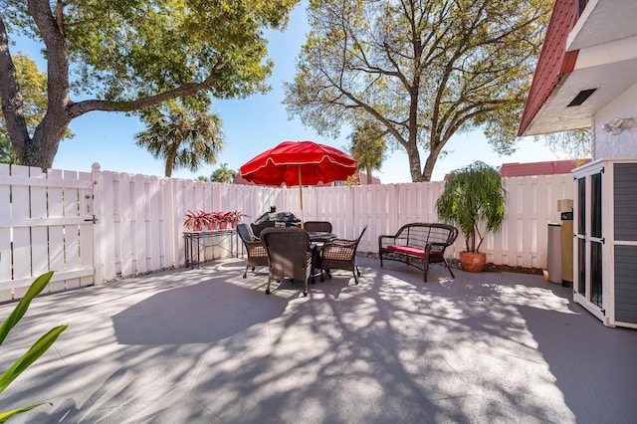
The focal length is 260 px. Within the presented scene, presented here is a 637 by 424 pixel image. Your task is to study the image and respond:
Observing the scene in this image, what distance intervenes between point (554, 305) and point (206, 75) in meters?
9.05

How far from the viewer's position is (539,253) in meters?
4.91

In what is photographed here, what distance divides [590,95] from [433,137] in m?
5.35

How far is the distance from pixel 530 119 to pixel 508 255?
262 centimetres

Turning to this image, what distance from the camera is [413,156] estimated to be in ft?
28.4

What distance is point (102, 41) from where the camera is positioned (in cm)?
681

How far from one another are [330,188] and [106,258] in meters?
5.31

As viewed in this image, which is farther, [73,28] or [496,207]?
[73,28]

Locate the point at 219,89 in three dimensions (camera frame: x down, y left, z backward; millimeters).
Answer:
(-3518, 2835, -7301)

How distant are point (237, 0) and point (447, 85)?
693 cm

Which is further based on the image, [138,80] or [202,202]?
[138,80]

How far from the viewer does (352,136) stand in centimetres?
1248

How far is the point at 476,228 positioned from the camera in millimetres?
5043

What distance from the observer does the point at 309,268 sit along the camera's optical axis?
394 centimetres

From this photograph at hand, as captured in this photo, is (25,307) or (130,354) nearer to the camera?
(25,307)

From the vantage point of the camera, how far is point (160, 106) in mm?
9555

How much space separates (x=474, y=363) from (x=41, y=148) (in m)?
8.38

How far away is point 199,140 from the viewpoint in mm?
13305

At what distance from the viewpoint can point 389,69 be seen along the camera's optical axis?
845 centimetres

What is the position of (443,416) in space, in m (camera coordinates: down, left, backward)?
(1.24, -0.76, -1.55)

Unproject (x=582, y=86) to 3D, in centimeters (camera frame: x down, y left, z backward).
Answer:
(-162, -339, -327)

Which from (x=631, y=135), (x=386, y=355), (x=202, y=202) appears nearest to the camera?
(x=386, y=355)

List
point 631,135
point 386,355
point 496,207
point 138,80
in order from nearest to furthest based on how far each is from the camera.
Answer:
point 386,355
point 631,135
point 496,207
point 138,80
